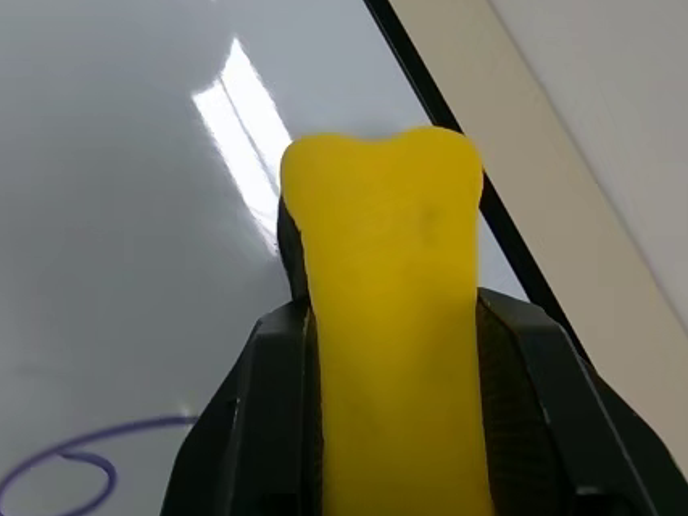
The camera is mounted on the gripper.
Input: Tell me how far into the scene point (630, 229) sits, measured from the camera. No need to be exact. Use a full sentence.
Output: The estimated depth of point (630, 229) from the camera is 0.13 m.
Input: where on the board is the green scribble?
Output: there's no green scribble, the one at the lower left is purple.
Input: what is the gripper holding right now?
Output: it's holding a yellow block-like object, maybe an eraser, between its black fingers.
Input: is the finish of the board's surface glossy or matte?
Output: glossy
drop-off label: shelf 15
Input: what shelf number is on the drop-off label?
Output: shelf 15
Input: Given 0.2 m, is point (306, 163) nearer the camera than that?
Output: yep
